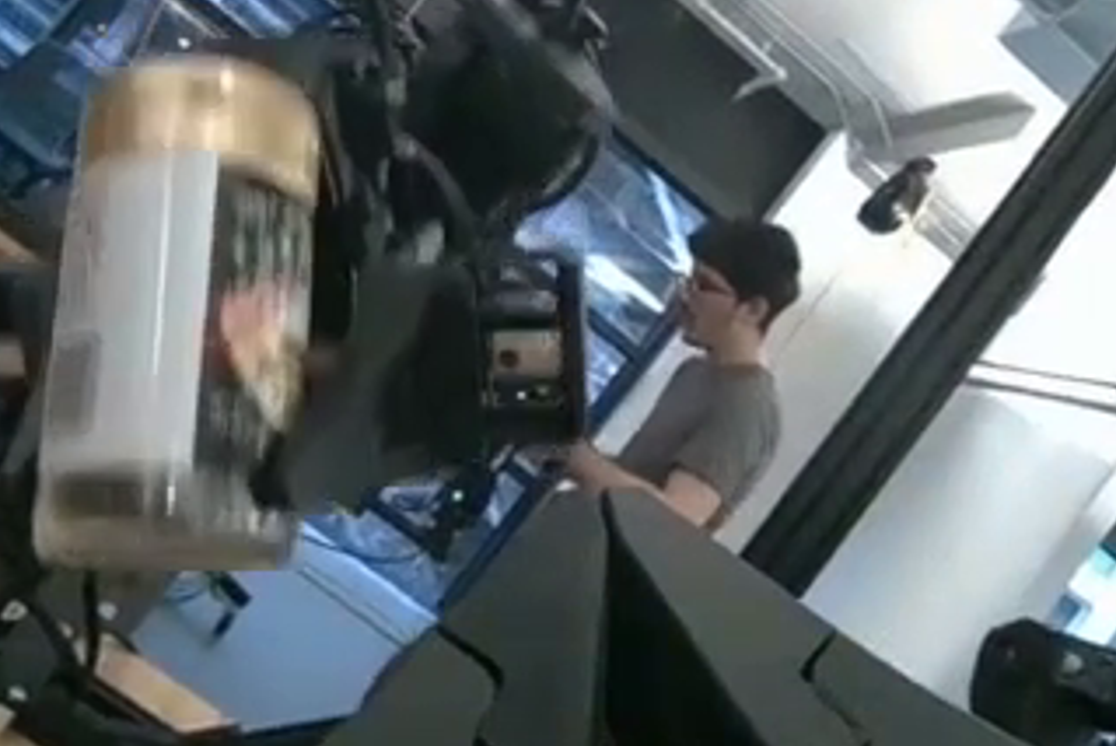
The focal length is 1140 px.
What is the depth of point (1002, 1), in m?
3.619
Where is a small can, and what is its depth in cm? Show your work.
Location: (187, 267)
Edge pixels: (162, 567), (196, 57)
Span in pixels = sqrt((196 - 162)**2 + (567 - 57)**2) = 511 px
True span ~ 11.6 cm
Depth = focal length * true span / span in pixels = 1140 * 11.6 / 511 = 25.9 cm
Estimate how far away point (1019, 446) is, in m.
4.172
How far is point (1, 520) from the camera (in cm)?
60.9
